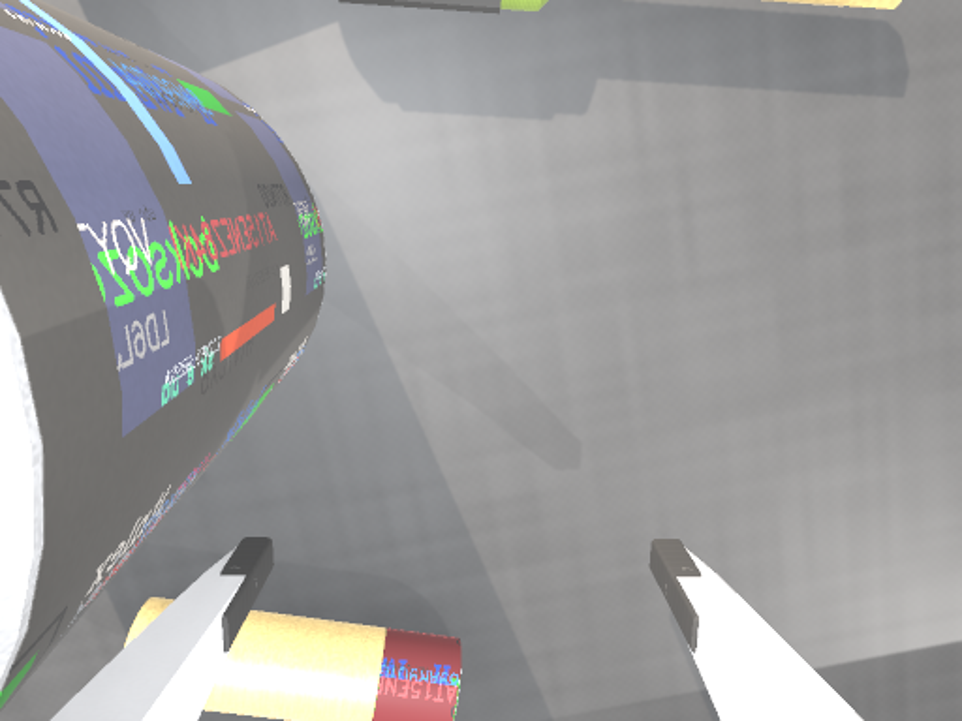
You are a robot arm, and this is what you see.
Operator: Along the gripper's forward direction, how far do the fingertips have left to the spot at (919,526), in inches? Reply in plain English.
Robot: To be level with the spot at (919,526), the gripper must still advance 0.7 in.
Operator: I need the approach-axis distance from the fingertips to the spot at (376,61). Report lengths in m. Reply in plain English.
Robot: Only counting the approach direction, the spot at (376,61) is forward of the fingertip plane by 0.013 m.
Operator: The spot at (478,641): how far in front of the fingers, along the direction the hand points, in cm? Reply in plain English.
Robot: The fingertips would draw even with the spot at (478,641) after a forward move of 1.7 cm.
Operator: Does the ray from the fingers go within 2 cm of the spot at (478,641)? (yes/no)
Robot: No.
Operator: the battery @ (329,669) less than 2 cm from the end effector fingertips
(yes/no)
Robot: No.
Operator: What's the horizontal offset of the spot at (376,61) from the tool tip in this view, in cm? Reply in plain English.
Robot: To be in line with the spot at (376,61), the fingertips should slide 1.6 cm left.
